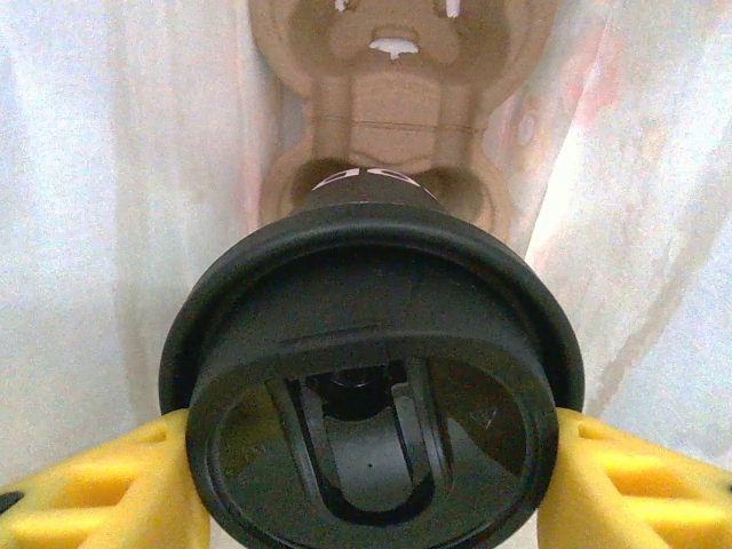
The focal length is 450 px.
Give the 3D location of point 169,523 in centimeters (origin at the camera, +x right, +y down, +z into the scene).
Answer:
(-3.1, 3.9, 7.0)

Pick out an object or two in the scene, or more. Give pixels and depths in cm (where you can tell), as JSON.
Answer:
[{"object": "coffee", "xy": [371, 343], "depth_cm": 6.6}, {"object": "pulp carrier", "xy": [396, 69]}]

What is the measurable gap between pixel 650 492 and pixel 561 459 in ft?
0.045

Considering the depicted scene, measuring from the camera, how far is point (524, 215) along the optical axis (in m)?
0.240

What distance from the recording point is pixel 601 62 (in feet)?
0.686

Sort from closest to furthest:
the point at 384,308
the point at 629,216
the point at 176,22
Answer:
1. the point at 384,308
2. the point at 176,22
3. the point at 629,216

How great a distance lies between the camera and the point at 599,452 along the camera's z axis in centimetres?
7.3

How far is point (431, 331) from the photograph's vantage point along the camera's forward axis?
67 mm

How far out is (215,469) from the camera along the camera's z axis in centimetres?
7.9

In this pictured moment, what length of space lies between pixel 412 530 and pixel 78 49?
23.6 centimetres

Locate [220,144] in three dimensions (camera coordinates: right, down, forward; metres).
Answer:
(-0.072, -0.064, 0.221)

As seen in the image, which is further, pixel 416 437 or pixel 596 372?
pixel 596 372

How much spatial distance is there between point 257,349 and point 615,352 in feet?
0.899

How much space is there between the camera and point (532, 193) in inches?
9.25

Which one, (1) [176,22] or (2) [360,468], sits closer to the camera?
(2) [360,468]

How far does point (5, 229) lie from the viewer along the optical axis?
9.32 inches

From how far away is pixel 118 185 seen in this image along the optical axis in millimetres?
228

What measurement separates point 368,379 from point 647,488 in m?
0.048
